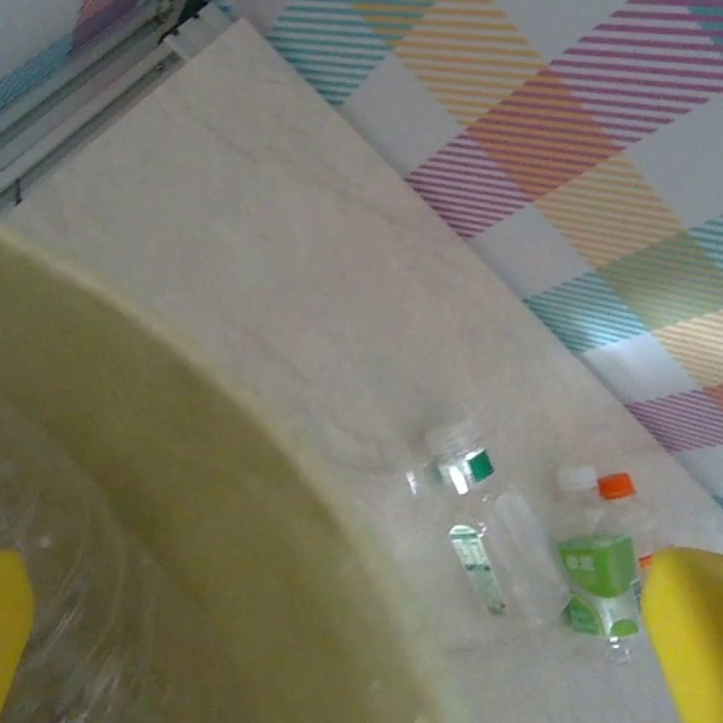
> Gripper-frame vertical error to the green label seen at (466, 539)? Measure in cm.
down by 26.2 centimeters
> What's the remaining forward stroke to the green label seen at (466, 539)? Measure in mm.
roughly 288 millimeters
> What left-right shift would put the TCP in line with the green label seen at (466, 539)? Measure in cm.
right by 10.4 centimeters
